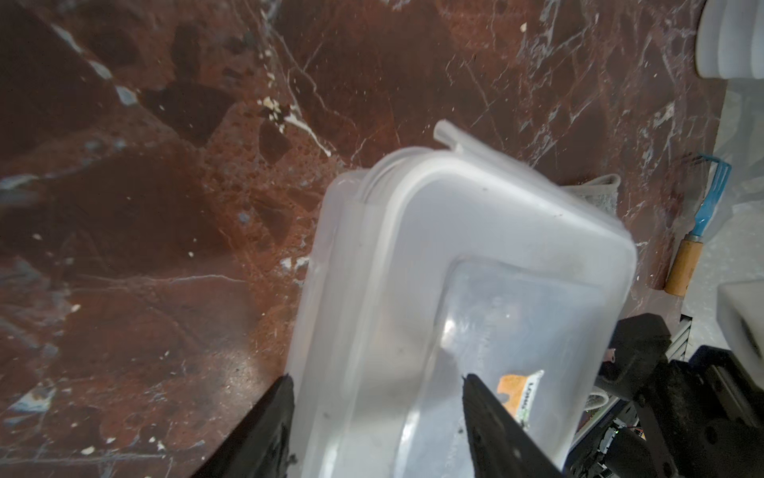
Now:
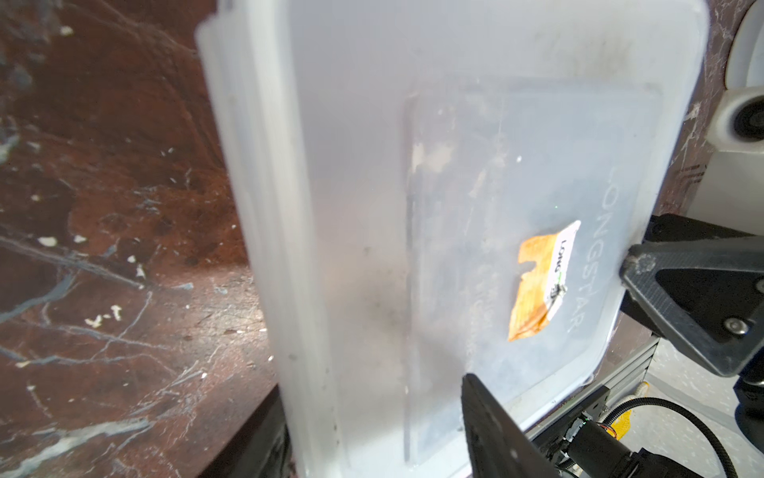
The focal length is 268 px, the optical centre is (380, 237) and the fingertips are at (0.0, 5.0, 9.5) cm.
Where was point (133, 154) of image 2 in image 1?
[139, 367]
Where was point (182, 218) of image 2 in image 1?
[185, 396]
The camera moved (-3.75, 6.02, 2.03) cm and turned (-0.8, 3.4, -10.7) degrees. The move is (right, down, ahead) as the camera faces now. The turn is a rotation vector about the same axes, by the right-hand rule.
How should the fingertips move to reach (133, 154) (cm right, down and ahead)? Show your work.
Same point in image 1: (139, 367)
Lens distortion: small, but non-square pixels can throw off triangulation
Depth by eye: about 9.7 cm
Right of the camera: about -8.9 cm
Down from the camera: about -2.8 cm
Offset = (right, down, depth) - fingertips = (-8.9, -2.8, 9.7) - (0.0, 5.0, 9.5) = (-8.9, -7.8, 0.2) cm
Is that point where the fingertips would close? no
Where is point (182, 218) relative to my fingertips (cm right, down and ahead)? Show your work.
Same point in image 1: (185, 396)
Lens distortion: small, but non-square pixels can throw off triangulation
Depth by eye: about 10.9 cm
Right of the camera = (x - centre x) * depth / focal length = (182 - 380) * 10.9 / 268 = -8.1 cm
Down from the camera = (y - centre y) * depth / focal length = (218 - 237) * 10.9 / 268 = -0.8 cm
Offset = (right, down, depth) - fingertips = (-8.1, -0.8, 10.9) - (0.0, 5.0, 9.5) = (-8.1, -5.8, 1.4) cm
Is that point where the fingertips would close? no
